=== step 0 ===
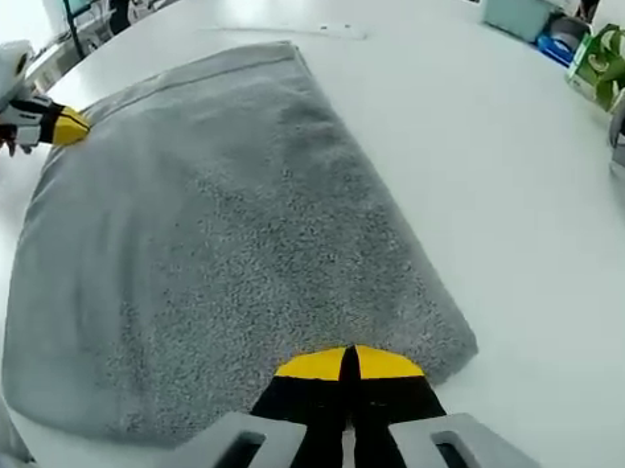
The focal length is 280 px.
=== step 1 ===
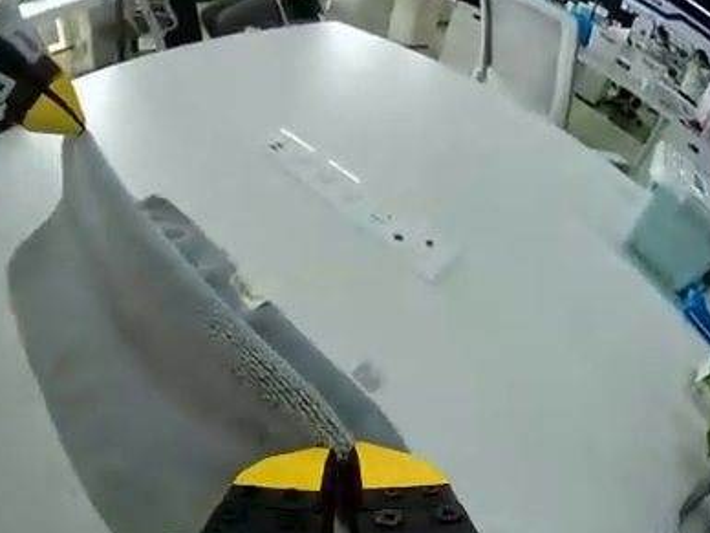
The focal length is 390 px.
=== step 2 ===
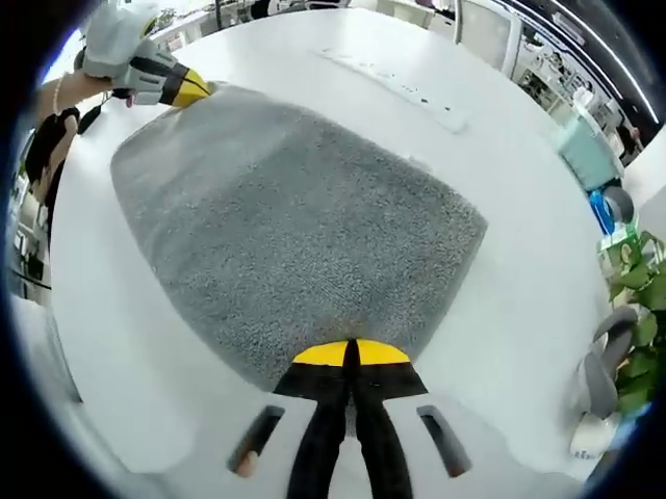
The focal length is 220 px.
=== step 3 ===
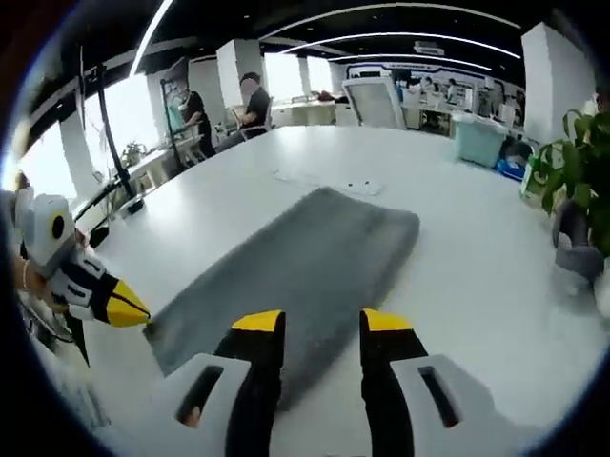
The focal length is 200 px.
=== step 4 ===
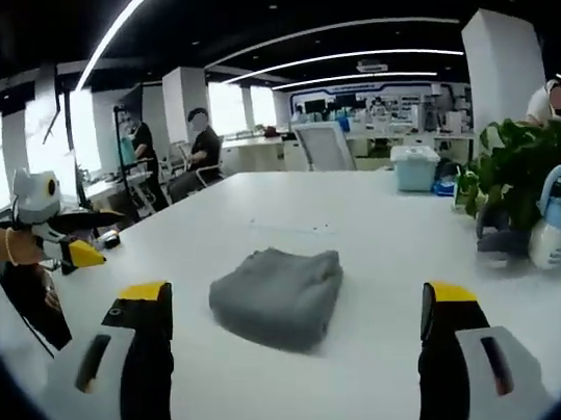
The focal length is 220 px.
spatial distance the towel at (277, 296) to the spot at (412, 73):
663.5 cm
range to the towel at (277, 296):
31.3 cm
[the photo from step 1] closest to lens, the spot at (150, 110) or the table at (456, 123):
the spot at (150, 110)
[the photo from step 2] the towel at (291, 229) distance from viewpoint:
13.1 cm
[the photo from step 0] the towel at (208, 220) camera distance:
15.0 cm
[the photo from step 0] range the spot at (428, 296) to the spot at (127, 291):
15.9 cm
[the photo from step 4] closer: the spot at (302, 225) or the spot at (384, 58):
the spot at (302, 225)
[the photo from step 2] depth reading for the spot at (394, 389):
6.6 cm
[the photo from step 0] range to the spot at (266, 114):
19.8 cm
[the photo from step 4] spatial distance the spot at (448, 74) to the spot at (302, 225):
661.4 cm
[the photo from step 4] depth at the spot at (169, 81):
377.3 cm
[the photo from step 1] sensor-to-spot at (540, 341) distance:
33.2 cm
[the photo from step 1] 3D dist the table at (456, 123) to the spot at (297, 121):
27.1 cm
